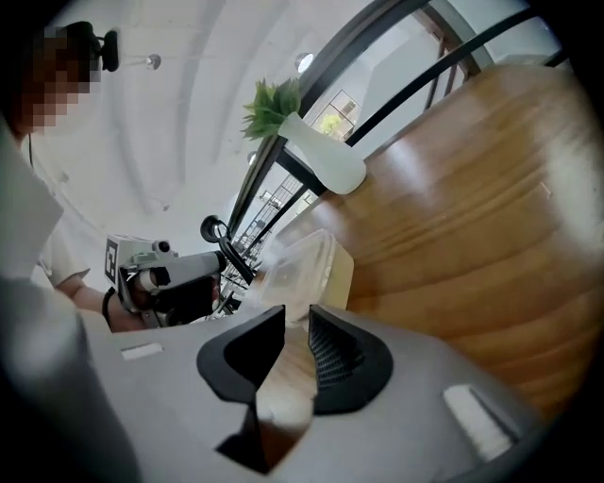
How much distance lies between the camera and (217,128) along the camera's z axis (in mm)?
3442

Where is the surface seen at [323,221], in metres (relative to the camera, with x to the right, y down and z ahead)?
(0.058, -0.040, 0.343)

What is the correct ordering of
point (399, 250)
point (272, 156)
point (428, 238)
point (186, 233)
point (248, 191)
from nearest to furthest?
point (428, 238) < point (399, 250) < point (272, 156) < point (248, 191) < point (186, 233)

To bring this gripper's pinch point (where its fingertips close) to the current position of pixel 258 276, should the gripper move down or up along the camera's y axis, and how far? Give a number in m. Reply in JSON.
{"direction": "down", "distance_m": 0.107}

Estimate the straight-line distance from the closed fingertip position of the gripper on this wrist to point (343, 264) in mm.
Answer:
80

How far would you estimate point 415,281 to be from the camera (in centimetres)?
9.8

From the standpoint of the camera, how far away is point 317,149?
0.257 metres

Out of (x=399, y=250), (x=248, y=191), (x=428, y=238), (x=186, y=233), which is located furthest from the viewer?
(x=186, y=233)

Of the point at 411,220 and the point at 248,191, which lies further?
the point at 248,191

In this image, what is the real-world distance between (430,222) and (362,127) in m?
0.393

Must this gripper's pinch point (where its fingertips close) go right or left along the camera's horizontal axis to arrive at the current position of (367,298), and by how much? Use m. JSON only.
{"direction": "right", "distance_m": 0.075}

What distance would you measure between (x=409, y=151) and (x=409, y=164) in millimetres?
45

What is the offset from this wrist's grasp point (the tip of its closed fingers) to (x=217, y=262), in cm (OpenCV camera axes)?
(-7.9, -2.7, 3.1)

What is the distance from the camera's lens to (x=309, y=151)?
0.268 m

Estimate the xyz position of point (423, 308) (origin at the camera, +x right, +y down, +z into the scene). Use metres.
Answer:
(0.093, 0.053, 0.081)

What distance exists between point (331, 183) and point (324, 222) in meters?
0.090

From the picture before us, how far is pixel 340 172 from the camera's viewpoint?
0.876 ft

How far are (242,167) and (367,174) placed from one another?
19.771ft

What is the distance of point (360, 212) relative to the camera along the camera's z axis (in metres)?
0.227

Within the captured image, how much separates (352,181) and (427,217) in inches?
7.21

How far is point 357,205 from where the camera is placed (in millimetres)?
250

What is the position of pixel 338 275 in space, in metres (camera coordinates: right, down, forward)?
(0.042, 0.041, 0.148)

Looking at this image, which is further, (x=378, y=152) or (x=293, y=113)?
(x=378, y=152)

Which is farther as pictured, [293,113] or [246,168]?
[246,168]

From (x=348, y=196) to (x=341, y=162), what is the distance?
0.076 metres

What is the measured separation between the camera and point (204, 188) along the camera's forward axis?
4249mm

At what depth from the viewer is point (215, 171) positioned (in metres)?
4.495
